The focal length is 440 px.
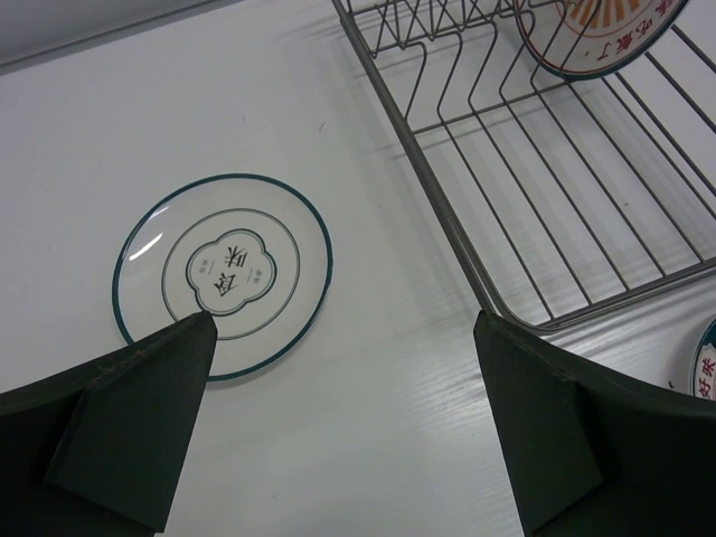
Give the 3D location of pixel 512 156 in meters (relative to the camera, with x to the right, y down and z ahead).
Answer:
(0.135, -0.101, 0.391)

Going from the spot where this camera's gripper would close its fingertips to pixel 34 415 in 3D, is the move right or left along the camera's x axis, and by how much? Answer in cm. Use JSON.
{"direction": "left", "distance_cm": 4.5}

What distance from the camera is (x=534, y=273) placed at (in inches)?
13.58

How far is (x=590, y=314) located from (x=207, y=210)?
32.6 centimetres

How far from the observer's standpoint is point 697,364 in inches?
11.92

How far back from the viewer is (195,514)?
296 mm

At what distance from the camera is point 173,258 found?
372 mm

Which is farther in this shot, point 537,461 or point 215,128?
point 215,128

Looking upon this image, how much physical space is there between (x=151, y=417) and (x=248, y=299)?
0.250 metres

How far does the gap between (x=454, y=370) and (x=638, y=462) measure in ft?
0.861

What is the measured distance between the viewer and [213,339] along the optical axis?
0.499 ft

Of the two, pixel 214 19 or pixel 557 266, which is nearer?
pixel 557 266

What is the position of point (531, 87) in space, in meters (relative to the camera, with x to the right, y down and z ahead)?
(0.164, -0.175, 0.421)

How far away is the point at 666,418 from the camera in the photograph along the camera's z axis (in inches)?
2.29

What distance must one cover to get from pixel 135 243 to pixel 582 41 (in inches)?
16.76

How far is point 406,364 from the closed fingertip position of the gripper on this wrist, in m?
0.188

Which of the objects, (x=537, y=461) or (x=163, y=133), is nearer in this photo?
(x=537, y=461)

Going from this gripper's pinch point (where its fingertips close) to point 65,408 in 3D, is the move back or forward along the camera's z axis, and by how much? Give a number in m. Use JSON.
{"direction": "back", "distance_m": 0.073}

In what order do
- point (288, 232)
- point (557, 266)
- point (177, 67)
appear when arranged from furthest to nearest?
1. point (177, 67)
2. point (288, 232)
3. point (557, 266)

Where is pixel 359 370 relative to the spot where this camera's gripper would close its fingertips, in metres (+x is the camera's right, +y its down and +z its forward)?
(0.005, 0.057, 0.177)

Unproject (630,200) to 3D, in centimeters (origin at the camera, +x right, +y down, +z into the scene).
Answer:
(22.4, -5.7, 36.4)

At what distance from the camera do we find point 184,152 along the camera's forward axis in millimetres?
423

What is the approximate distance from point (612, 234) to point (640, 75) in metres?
0.182

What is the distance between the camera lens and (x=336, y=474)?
29.9 centimetres

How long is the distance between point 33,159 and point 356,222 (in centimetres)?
33.9

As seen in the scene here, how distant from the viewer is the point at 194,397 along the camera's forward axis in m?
0.132

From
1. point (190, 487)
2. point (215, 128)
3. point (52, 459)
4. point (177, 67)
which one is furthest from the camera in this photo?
point (177, 67)
